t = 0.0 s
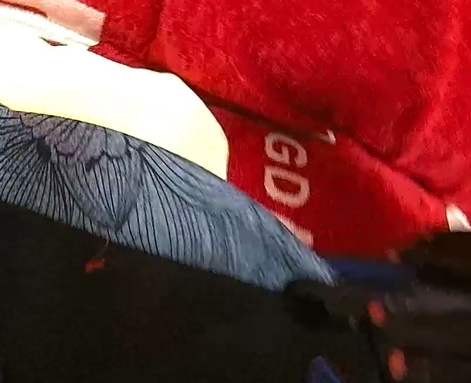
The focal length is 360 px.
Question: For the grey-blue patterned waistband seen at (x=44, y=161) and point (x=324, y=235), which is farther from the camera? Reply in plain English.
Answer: Point (x=324, y=235).

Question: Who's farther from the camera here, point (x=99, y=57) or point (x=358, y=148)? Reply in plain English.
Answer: Point (x=358, y=148) is further away.

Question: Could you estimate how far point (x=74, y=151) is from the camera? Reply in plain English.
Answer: I'd say 14.3 cm.

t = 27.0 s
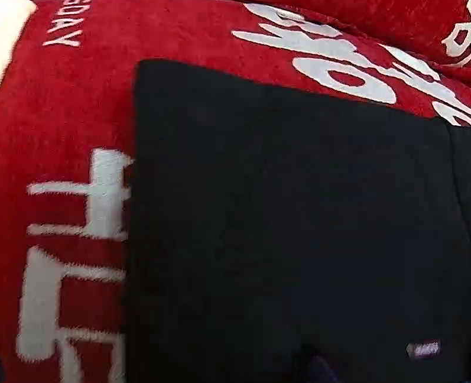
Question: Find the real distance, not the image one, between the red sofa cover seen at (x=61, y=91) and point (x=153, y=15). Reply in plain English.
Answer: Looks like 14.8 cm.

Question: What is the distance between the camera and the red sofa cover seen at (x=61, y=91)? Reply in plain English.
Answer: Depth: 22.5 cm.

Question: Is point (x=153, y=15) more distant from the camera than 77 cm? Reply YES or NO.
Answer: NO

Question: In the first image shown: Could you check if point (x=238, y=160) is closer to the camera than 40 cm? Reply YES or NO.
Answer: YES

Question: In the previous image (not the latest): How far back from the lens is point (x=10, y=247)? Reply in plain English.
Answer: Maybe 11.5 cm.

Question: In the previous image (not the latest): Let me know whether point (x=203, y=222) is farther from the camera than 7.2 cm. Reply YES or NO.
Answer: YES

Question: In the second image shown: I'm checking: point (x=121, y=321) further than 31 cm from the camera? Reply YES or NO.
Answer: NO

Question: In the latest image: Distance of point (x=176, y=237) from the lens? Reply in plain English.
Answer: Somewhere near 12.8 cm.

